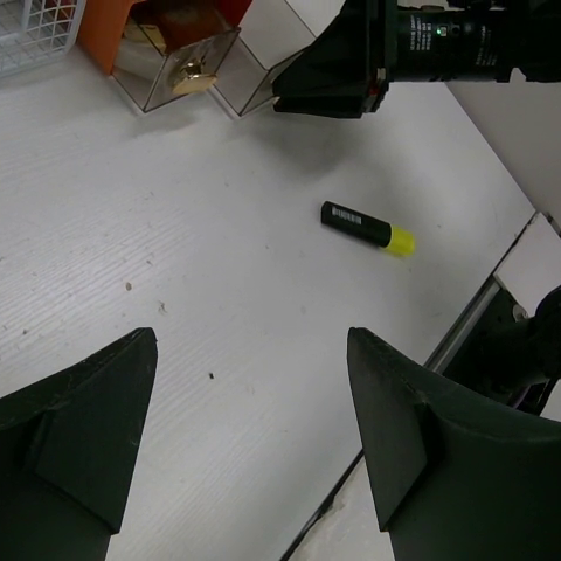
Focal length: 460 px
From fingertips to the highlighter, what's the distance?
11.9 inches
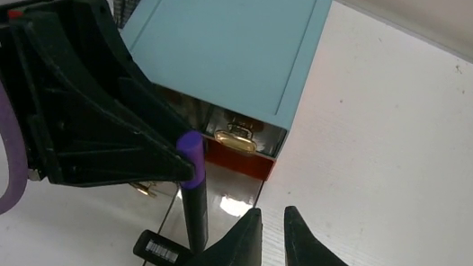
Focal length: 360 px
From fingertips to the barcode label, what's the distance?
8.2 inches
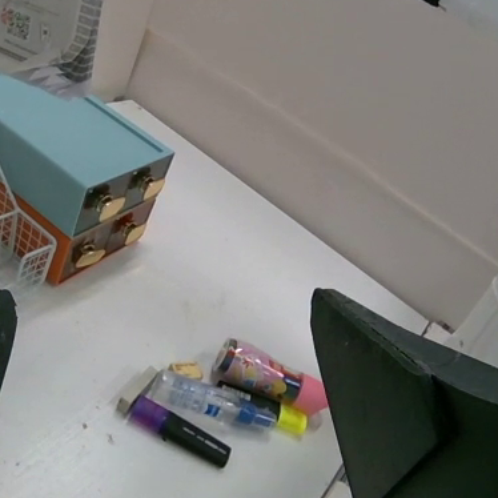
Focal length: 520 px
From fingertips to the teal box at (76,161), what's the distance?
16.7 inches
